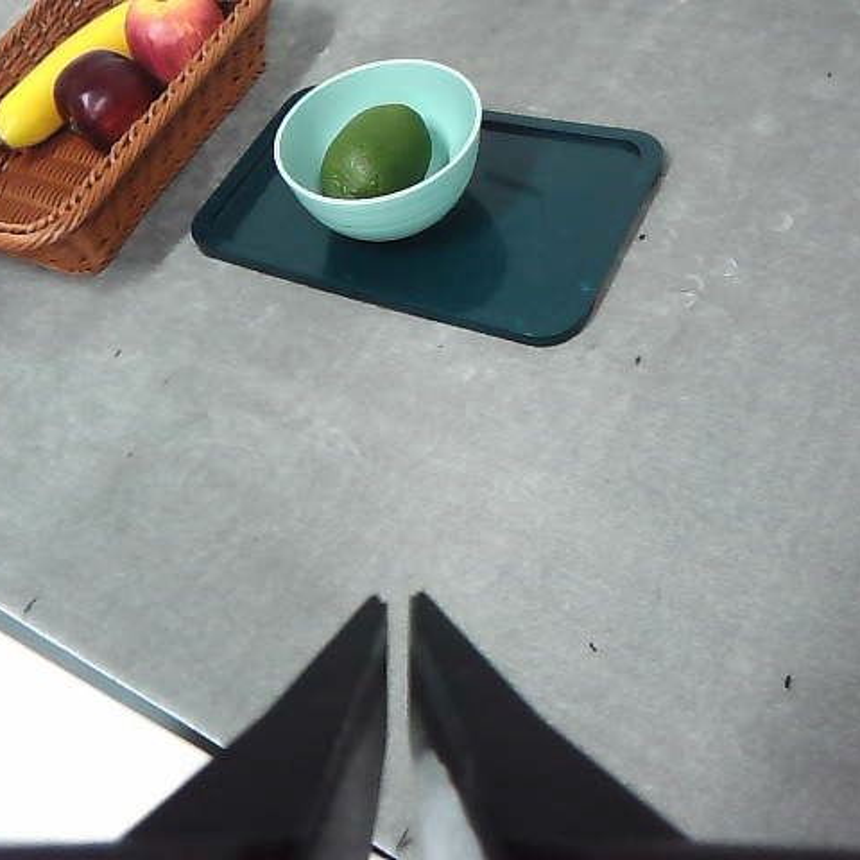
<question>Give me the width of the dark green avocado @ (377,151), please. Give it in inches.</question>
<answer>2.3 inches</answer>
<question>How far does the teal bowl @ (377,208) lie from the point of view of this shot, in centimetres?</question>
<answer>42.8 centimetres</answer>
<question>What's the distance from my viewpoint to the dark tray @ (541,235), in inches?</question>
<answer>18.3 inches</answer>
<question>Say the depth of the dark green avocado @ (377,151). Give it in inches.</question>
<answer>17.5 inches</answer>
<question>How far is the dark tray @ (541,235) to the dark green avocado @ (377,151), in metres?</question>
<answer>0.105 metres</answer>
